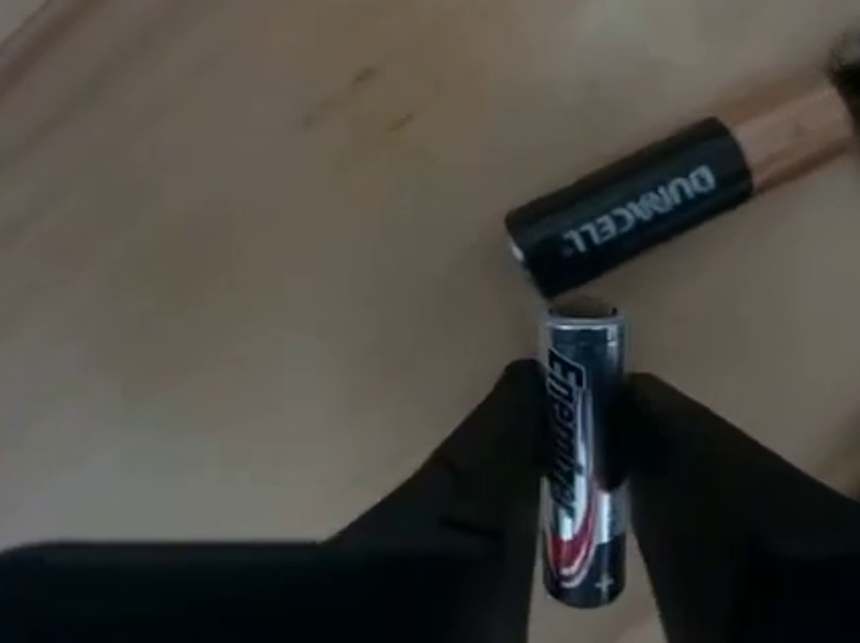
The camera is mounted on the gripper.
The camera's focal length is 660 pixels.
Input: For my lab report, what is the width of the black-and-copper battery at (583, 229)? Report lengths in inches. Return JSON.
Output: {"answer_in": 0.5}
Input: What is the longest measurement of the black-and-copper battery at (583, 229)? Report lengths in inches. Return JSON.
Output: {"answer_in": 1.8}
